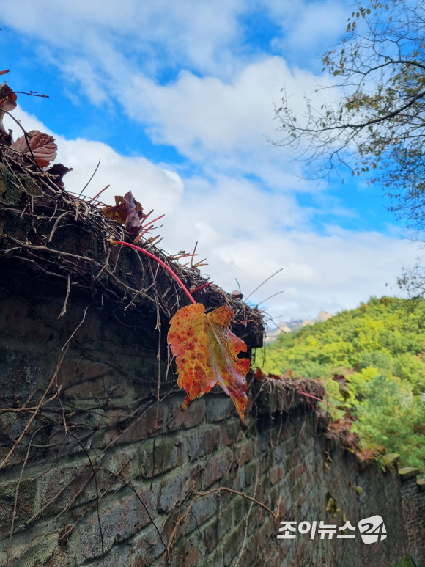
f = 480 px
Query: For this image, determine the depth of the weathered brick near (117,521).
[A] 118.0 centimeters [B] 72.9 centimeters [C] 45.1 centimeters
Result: B
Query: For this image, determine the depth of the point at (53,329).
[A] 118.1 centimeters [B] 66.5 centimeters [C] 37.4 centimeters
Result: B
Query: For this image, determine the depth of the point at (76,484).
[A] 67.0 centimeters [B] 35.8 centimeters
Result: A
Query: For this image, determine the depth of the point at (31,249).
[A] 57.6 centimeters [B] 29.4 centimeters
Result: A
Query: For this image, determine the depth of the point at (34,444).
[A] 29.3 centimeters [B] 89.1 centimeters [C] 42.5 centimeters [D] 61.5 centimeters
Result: D
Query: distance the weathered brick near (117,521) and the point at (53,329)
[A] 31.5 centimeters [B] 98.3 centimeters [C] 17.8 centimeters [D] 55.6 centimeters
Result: A
